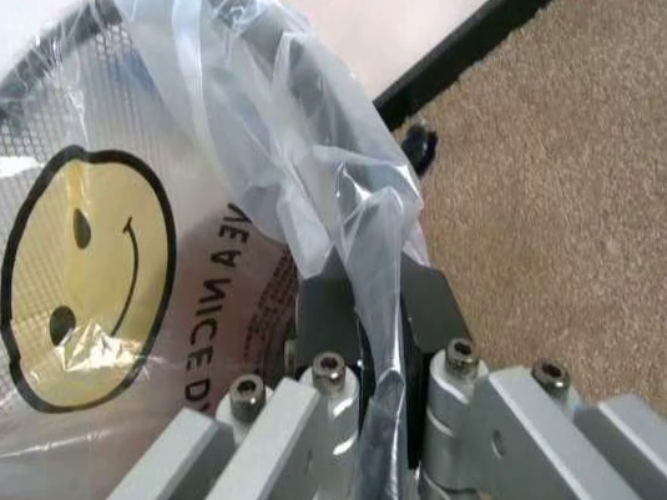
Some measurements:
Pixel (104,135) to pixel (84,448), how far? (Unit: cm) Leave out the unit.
11.6

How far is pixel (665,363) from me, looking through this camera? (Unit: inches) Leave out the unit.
12.8

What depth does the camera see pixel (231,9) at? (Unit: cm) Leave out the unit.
12.1

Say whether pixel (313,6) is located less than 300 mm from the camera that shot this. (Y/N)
N

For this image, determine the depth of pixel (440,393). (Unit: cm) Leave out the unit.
8.8

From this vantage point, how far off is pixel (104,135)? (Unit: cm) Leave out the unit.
16.6

